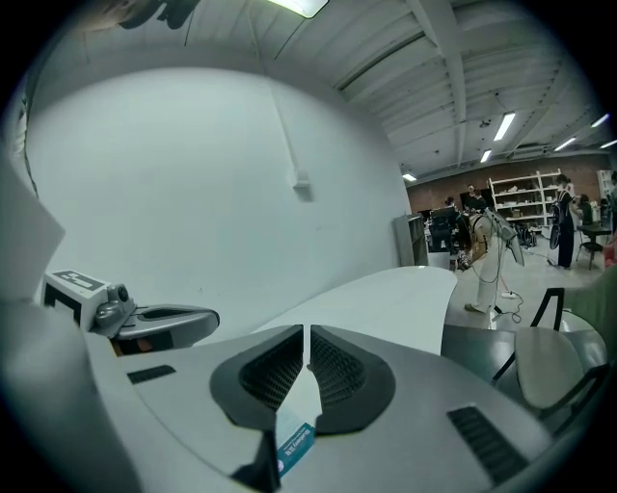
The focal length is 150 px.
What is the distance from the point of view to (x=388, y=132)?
191.3 cm

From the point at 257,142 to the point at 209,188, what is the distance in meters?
0.321

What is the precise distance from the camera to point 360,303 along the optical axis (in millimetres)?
531

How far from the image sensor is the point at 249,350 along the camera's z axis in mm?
66

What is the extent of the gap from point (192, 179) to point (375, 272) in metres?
1.209

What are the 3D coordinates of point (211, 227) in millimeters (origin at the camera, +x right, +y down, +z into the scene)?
(-332, -91, 457)

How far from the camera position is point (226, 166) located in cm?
48.5

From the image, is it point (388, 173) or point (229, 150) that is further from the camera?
point (388, 173)

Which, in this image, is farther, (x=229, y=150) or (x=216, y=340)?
(x=229, y=150)

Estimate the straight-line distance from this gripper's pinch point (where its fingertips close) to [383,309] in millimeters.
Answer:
460

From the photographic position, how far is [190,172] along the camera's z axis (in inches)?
16.06

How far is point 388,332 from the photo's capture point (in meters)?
0.337

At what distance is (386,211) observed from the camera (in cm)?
124.4

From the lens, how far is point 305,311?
57.6cm

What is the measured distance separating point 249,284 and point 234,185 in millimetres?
390

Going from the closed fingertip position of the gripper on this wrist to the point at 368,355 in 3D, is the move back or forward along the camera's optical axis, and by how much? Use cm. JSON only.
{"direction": "back", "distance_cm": 4.8}

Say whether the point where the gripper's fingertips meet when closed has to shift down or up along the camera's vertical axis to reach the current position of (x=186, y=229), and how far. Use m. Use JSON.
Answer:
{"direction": "up", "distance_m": 0.134}

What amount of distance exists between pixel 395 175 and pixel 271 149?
170.3 cm

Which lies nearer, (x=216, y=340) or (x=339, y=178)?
(x=216, y=340)

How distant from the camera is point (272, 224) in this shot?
0.594 meters

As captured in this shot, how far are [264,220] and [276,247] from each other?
12.1cm

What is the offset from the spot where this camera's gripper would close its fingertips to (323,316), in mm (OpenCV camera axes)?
(71, 178, 404)

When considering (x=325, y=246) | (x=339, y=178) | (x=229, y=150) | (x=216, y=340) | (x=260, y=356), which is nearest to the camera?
(x=260, y=356)

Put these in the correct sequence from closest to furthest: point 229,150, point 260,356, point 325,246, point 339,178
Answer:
point 260,356
point 229,150
point 325,246
point 339,178

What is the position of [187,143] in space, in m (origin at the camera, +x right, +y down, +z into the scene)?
(-0.459, -0.427, 0.391)

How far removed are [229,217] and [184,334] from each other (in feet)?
1.533

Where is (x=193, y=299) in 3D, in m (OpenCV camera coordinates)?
(-0.378, 0.155, 0.406)
